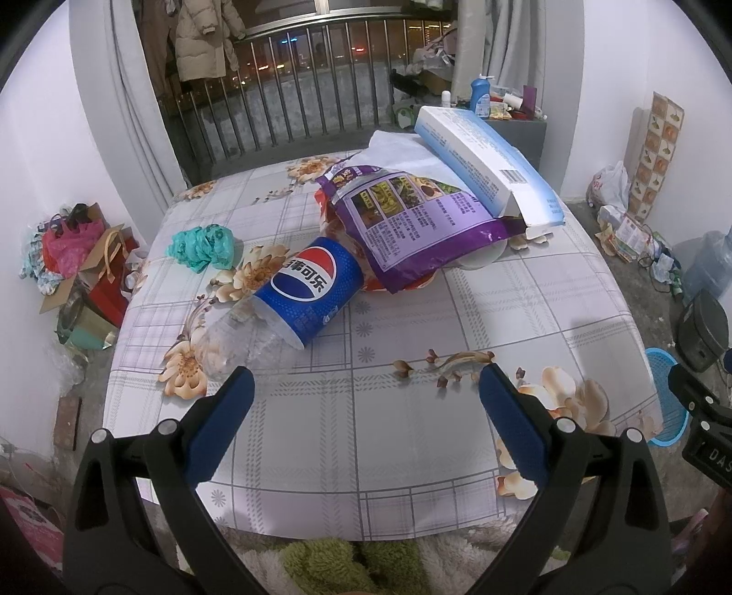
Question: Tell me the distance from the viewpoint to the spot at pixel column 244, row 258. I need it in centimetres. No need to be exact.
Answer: Maybe 33 cm.

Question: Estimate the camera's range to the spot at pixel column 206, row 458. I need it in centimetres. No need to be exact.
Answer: Roughly 6 cm.

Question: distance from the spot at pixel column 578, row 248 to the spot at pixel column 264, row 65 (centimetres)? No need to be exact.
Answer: roughly 244 cm

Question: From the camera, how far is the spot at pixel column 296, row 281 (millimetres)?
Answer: The camera is 203 mm from the spot at pixel column 296, row 281.

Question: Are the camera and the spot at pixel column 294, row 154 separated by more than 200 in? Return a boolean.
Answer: false

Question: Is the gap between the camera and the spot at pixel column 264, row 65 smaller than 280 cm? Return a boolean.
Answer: true

